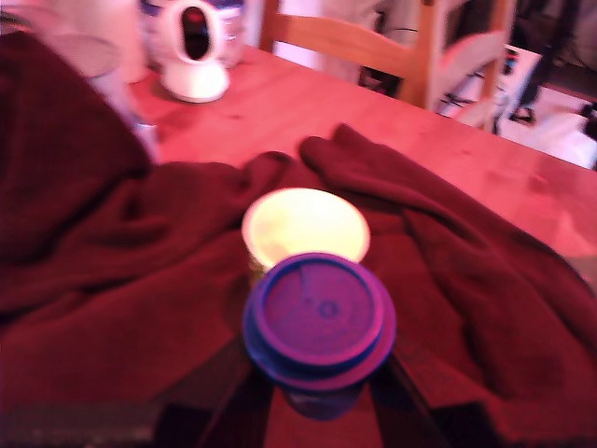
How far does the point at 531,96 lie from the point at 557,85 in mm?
495

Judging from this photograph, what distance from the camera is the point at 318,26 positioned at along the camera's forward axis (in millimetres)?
777

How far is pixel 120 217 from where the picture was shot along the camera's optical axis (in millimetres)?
351

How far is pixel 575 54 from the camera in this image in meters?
2.81

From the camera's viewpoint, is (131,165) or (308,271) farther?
(131,165)

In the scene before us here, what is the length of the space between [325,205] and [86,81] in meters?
0.21

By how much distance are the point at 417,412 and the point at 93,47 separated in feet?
1.38

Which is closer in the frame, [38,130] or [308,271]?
[308,271]

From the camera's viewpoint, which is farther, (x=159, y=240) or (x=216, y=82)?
(x=216, y=82)

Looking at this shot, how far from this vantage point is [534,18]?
8.440ft

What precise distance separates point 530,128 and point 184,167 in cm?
224.5

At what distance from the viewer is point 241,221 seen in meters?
0.38

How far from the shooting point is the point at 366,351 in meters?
0.09

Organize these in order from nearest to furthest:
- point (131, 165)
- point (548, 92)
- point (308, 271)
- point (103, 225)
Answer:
1. point (308, 271)
2. point (103, 225)
3. point (131, 165)
4. point (548, 92)

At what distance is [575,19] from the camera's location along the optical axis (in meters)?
2.67

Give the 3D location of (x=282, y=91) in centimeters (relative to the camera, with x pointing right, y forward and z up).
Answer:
(-2.8, 61.4, 19.8)

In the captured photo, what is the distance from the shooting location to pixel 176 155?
47.6 centimetres

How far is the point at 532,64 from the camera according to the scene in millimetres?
1728

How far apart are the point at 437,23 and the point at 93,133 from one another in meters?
0.49

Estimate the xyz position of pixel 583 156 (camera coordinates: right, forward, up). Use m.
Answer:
(1.036, 1.553, 0.263)

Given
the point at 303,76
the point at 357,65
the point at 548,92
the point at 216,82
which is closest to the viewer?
the point at 216,82

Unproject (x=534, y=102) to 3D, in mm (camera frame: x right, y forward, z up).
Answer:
(1297, 2362, 701)

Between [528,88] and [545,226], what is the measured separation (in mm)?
2191
